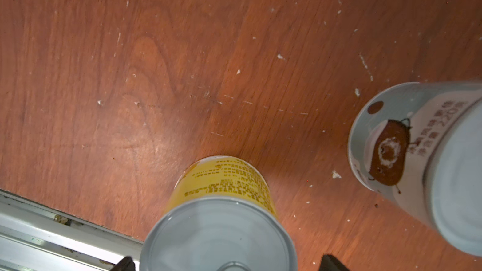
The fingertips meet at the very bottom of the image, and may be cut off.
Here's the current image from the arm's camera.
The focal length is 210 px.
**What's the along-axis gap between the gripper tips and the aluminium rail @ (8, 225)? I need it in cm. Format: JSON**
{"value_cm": 6.0}

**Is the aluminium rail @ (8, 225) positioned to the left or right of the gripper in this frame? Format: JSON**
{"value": "left"}

